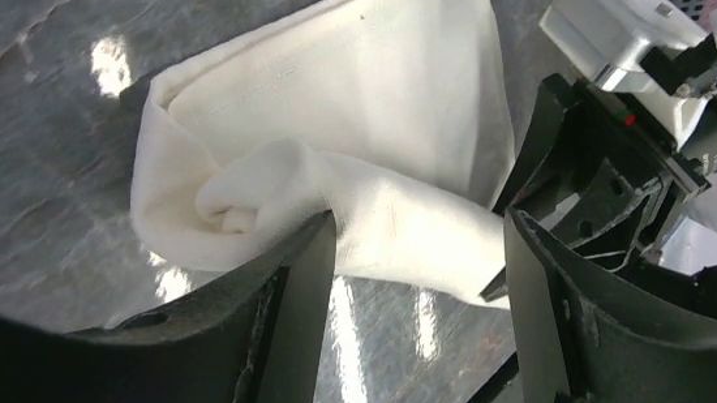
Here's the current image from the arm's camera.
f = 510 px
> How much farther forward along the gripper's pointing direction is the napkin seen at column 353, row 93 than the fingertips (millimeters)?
Estimated 78 millimeters.
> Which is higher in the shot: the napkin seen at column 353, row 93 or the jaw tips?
In the shot, the napkin seen at column 353, row 93 appears higher than the jaw tips.
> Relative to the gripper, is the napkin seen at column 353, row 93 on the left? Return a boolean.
true
